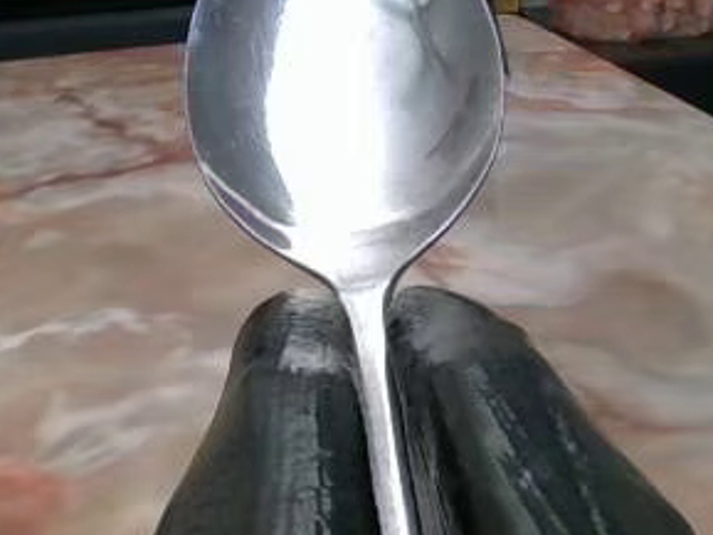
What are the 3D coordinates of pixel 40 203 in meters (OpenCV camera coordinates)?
(-0.162, -0.033, 0.503)

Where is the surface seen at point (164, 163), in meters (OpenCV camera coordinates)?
(-0.108, -0.058, 0.550)

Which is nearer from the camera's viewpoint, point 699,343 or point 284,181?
point 284,181

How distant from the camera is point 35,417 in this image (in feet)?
1.047

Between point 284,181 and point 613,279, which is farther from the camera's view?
point 613,279

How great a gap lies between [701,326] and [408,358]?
291mm

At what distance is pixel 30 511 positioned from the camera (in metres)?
0.276

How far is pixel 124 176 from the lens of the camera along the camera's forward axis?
0.536 meters

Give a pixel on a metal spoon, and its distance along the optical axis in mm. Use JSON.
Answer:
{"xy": [349, 82], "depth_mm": 124}

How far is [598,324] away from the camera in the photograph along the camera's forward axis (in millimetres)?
362

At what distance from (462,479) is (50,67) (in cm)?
79.8

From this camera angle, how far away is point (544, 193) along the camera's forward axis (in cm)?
48.0

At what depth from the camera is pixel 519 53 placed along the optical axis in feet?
2.452

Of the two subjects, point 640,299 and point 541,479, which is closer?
point 541,479

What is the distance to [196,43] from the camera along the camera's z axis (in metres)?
0.129

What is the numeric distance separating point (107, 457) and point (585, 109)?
398 mm

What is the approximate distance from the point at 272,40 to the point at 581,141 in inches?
17.45

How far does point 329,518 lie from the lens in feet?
0.215
